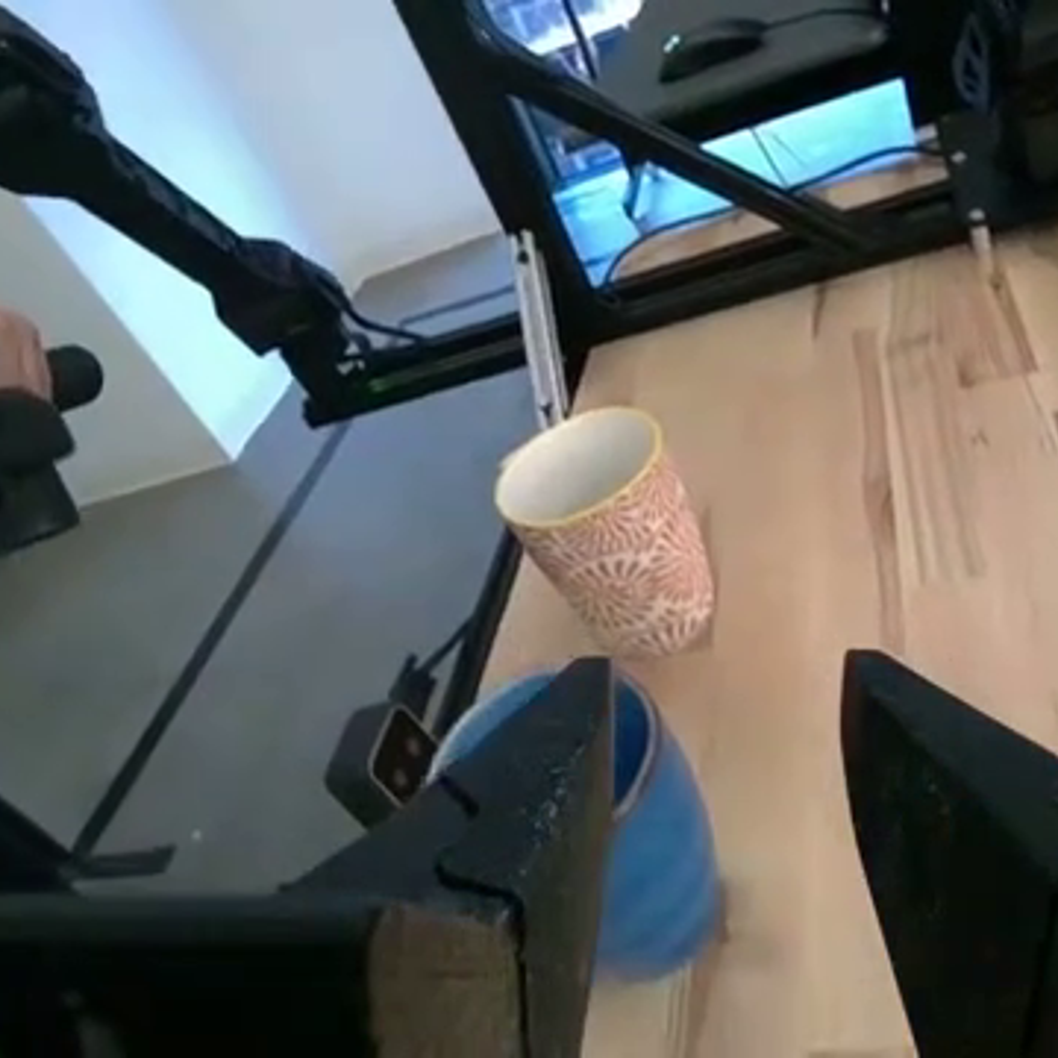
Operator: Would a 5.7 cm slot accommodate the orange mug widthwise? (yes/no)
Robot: No
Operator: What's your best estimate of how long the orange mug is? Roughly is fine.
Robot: 12 cm
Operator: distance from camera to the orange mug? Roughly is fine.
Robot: 42 cm
